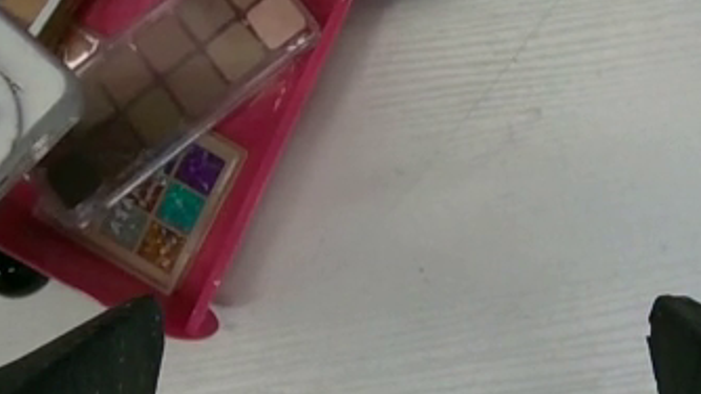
Where does the drawer at pixel 265,133 sit, left or right, with respect to the gripper? Left
In the direction the gripper is pointing, how far off is the drawer at pixel 265,133? Roughly 6.4 inches
